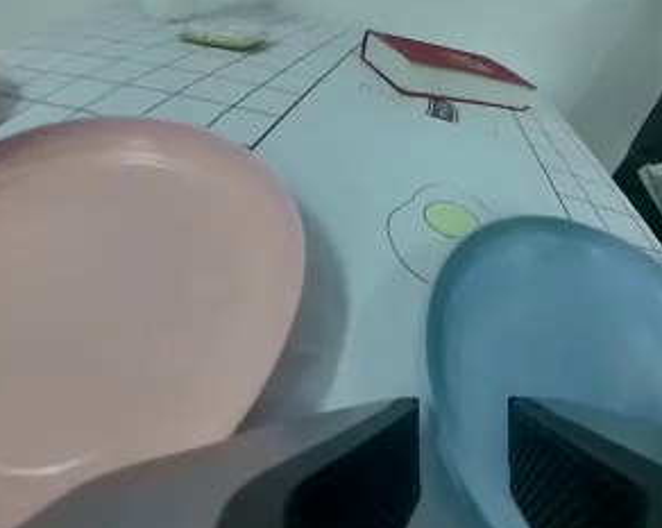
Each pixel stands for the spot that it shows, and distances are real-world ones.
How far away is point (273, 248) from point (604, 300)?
213 mm

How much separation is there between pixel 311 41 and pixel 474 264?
55.5 centimetres

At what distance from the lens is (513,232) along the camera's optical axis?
7.83 inches

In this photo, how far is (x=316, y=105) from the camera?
0.360 m

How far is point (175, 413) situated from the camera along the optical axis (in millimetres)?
135

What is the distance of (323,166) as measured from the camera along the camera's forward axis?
275 millimetres

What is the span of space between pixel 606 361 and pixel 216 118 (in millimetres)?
362

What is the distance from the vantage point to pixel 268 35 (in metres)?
0.552

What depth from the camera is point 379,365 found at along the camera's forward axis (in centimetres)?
16.1

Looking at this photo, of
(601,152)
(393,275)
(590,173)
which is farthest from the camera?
(601,152)

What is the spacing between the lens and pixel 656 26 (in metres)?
0.456

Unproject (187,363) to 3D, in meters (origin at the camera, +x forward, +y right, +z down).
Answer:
(0.150, -0.062, 0.041)

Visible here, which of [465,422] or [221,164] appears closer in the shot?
[465,422]

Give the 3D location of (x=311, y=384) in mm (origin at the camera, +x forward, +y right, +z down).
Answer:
(153, -10, 52)

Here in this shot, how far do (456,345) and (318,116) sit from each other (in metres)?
0.273

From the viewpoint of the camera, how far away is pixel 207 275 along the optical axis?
0.183 m

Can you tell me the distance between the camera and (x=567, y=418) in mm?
76

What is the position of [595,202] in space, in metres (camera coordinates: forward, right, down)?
(0.304, 0.293, -0.068)

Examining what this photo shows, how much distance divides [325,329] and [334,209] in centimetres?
9.5

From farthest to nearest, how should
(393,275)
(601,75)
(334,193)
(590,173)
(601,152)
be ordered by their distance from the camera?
1. (601,152)
2. (601,75)
3. (590,173)
4. (334,193)
5. (393,275)

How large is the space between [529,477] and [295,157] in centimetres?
26.1

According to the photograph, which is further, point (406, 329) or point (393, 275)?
point (393, 275)

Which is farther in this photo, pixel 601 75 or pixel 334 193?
pixel 601 75
